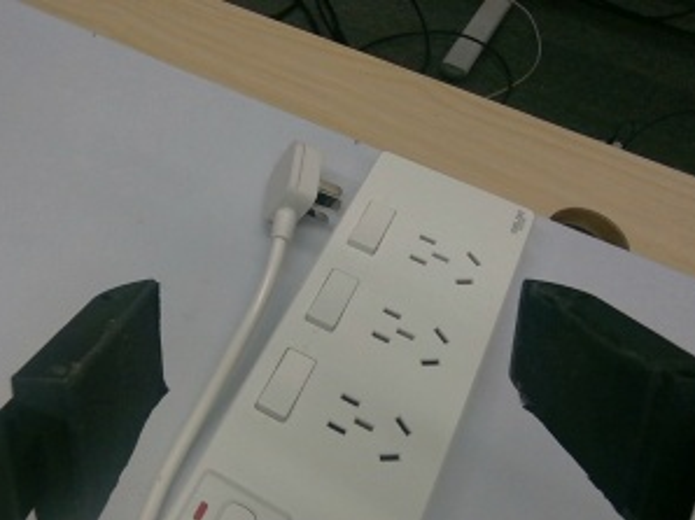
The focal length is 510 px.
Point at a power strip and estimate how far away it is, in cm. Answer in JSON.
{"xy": [306, 488], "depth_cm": 19.3}
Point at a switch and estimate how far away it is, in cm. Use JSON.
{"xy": [334, 297], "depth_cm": 23.0}
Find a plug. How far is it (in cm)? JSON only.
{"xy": [299, 197], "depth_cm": 25.0}
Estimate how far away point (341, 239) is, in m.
0.246
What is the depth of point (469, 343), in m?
0.221
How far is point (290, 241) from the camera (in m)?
0.252
